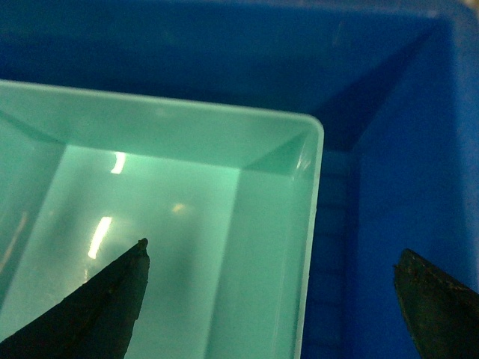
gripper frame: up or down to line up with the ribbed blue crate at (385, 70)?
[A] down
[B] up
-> [B] up
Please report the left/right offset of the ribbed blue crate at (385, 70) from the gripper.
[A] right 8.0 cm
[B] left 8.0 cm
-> [A] right 8.0 cm
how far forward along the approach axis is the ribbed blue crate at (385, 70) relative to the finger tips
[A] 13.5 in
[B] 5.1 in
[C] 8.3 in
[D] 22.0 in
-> [B] 5.1 in
